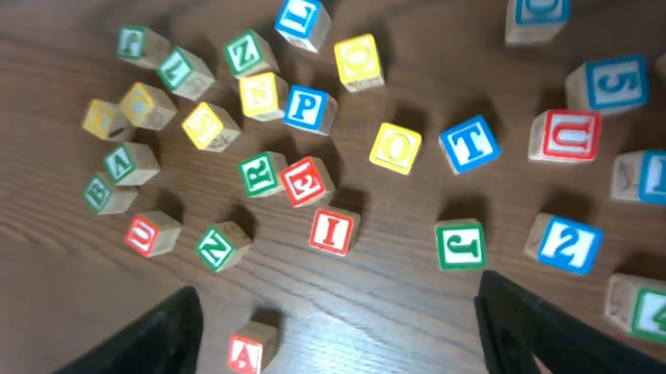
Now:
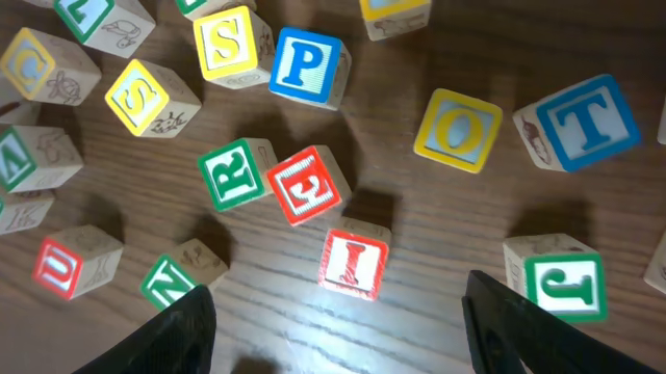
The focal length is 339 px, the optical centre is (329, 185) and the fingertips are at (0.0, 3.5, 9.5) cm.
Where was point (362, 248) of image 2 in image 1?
[337, 221]
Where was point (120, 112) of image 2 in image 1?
[191, 135]
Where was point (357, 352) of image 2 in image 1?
[338, 303]
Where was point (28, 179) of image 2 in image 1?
[129, 176]
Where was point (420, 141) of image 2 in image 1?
[373, 154]
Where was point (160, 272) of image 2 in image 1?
[209, 238]
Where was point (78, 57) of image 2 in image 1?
[165, 100]
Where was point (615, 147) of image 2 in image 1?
[486, 158]
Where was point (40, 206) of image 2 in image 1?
[128, 197]
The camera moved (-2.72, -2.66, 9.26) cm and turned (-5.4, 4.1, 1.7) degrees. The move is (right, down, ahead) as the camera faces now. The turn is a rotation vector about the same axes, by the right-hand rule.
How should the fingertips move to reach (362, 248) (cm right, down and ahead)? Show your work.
In image 1: (337, 221)
Lens distortion: small
Without the rotation = (337, 221) rotated by (5.4, -4.1, -1.7) degrees = (313, 189)
Parallax in y = 189 - 248 = -59 px
Pixels from centre = 189 - 185 = 4 px
Depth = (focal length * move down - pixels from centre * move ahead) / parallax = (339 * (-2.66) - 4 * 9.26) / (-59) = (-901.74 - 37.04) / (-59) = -938.78 / (-59) = 15.9 cm
Right of the camera = (x - centre x) * depth / focal length = (362 - 329) * 15.9 / 339 = 1.5 cm
Down from the camera = (y - centre y) * depth / focal length = (248 - 185) * 15.9 / 339 = 3.0 cm
Offset = (right, down, depth) - fingertips = (1.5, 3.0, 15.9) - (0.0, 3.5, 9.5) = (1.5, -0.5, 6.4) cm
Would closing now pinch that exact spot? no
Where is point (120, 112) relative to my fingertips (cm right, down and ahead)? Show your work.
In image 1: (191, 135)
Lens distortion: small
Without the rotation = (191, 135) rotated by (5.4, -4.1, -1.7) degrees = (157, 104)
Parallax in x = 157 - 120 = 37 px
Pixels from centre = 157 - 329 = -172 px
Depth = (focal length * move right - pixels from centre * move ahead) / parallax = (339 * (-2.72) - (-172) * 9.26) / 37 = (-922.08 - (-1592.72)) / 37 = 670.64 / 37 = 18.1 cm
Right of the camera = (x - centre x) * depth / focal length = (120 - 329) * 18.1 / 339 = -11.2 cm
Down from the camera = (y - centre y) * depth / focal length = (112 - 185) * 18.1 / 339 = -3.9 cm
Offset = (right, down, depth) - fingertips = (-11.2, -3.9, 18.1) - (0.0, 3.5, 9.5) = (-11.2, -7.4, 8.6) cm
Would closing now pinch that exact spot? no
